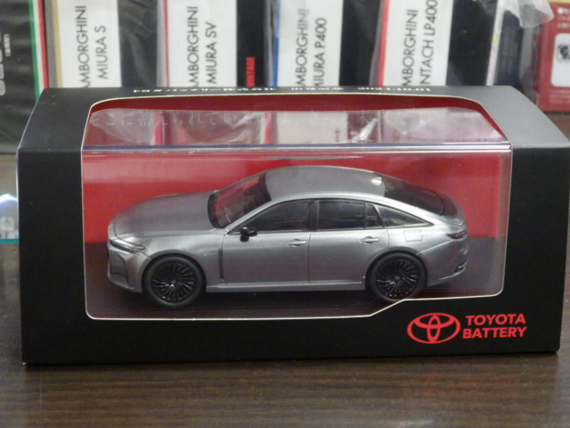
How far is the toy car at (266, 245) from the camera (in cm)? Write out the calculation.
Opposite edges: (106, 242), (466, 233)
Actual size ≈ 11.7 cm
Size in the image = √((466 - 106)² + (242 - 233)²) = 360 px
Focal length ≈ 1170 px
Distance = focal length · actual size / size in the image = 1170 · 11.7 / 360 = 38.0 cm
